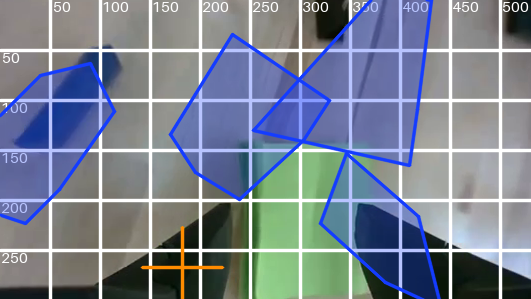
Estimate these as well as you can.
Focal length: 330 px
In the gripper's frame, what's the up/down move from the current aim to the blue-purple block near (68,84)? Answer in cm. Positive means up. 4.1
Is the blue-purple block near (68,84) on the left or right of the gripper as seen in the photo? left
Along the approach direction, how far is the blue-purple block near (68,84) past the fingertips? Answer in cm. 2.9
